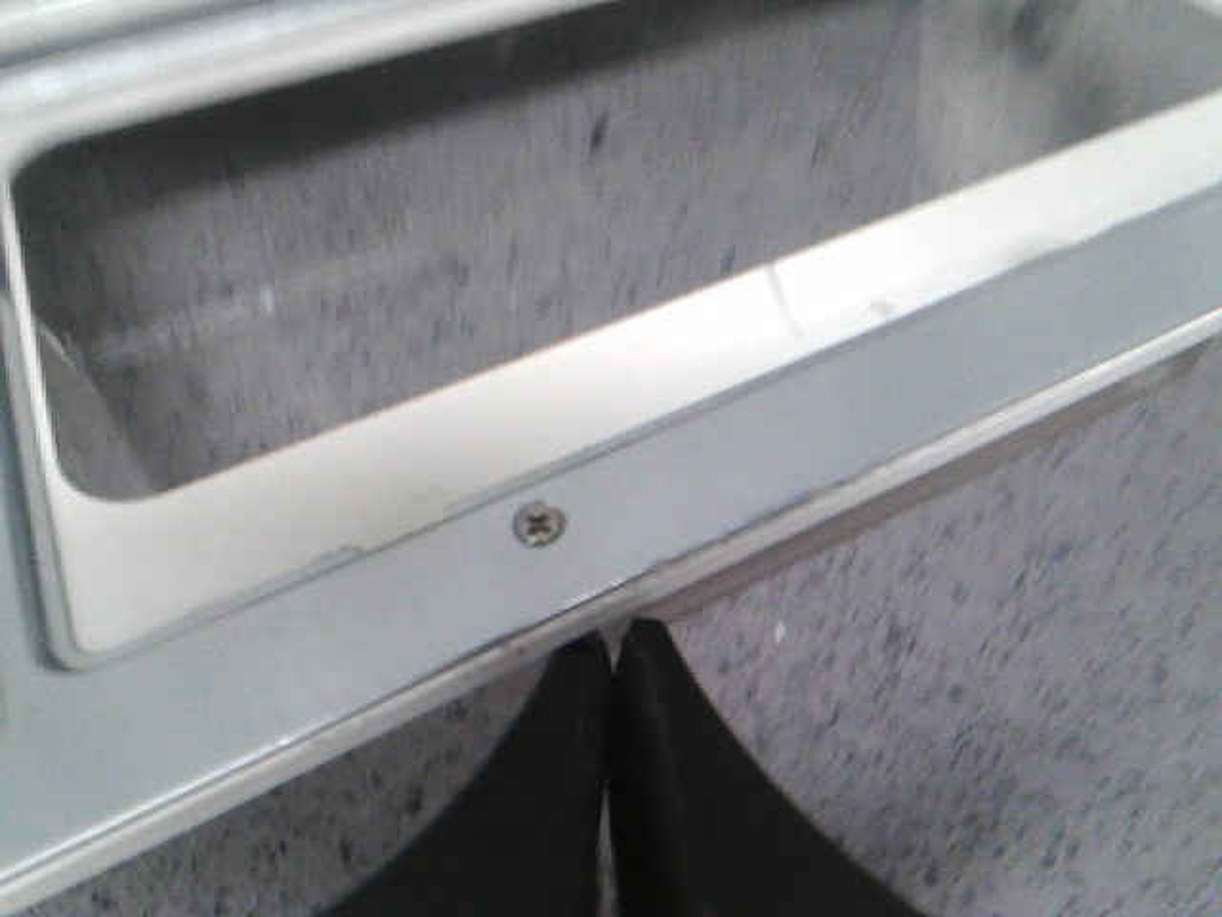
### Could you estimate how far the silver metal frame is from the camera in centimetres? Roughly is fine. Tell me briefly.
The camera is 13 cm from the silver metal frame.

